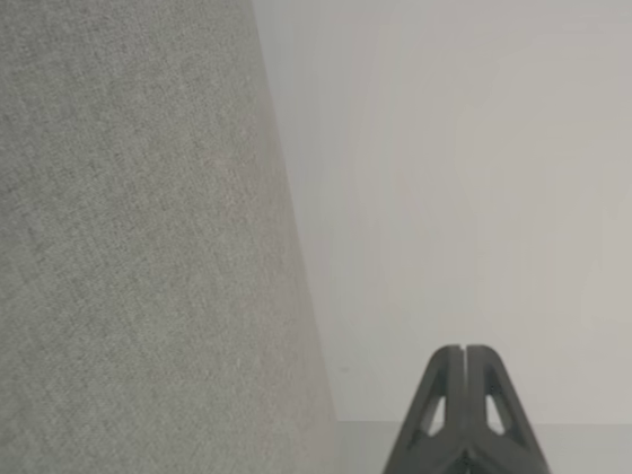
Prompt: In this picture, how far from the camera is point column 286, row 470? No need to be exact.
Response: Approx. 38 cm.

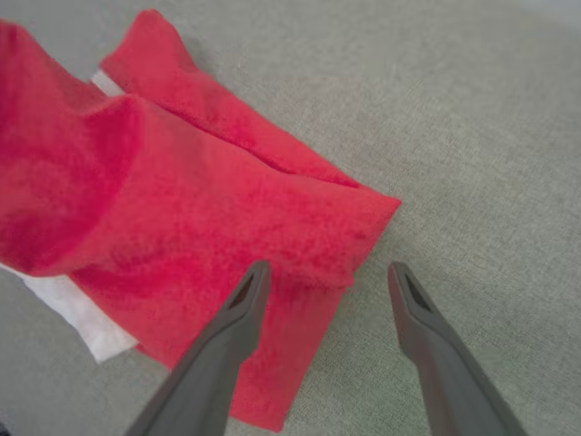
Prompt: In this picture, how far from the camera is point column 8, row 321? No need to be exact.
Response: Approx. 22 cm.

